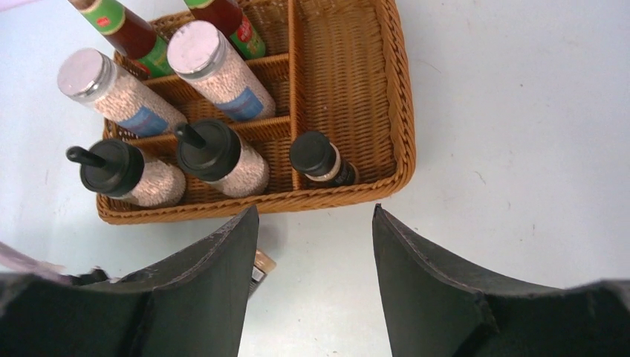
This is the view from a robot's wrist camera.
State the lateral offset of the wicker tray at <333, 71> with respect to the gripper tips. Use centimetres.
Right 2.4 centimetres
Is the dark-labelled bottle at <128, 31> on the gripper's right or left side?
Left
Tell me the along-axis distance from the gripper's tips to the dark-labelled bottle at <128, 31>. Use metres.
Approximately 0.292 metres
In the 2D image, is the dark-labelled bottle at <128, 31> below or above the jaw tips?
Above
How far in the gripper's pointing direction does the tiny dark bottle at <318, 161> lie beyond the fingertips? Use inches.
Approximately 4.4 inches
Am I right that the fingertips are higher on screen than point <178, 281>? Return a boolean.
True
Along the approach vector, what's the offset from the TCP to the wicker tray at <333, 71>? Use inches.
Approximately 11.8 inches
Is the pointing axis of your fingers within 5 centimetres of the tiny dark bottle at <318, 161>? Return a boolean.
False
